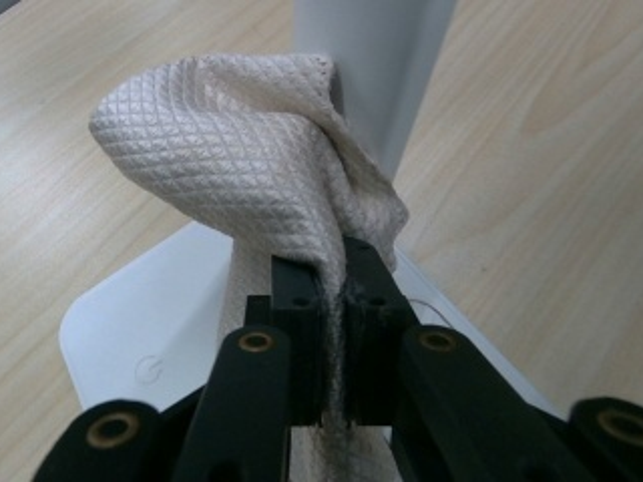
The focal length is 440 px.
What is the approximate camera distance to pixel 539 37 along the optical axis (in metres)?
0.230

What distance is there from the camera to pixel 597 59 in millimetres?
218

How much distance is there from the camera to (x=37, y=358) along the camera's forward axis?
16.5 cm

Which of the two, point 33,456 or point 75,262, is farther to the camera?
point 75,262

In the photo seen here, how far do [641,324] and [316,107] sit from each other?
0.139m

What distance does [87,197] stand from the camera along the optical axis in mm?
204

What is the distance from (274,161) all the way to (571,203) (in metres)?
0.148

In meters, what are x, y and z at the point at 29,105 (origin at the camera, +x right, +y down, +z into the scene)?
(-0.173, -0.080, 0.243)

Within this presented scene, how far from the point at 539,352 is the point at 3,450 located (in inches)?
7.64

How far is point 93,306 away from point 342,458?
0.118m

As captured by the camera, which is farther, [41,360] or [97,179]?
[97,179]

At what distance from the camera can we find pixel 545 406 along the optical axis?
145 mm

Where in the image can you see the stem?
(382, 69)

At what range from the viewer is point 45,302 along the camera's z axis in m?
0.178

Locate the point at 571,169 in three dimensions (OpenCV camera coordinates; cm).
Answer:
(10.3, -3.0, 18.9)

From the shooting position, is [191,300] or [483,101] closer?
[191,300]

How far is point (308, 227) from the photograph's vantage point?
81 millimetres

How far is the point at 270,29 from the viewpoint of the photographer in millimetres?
255
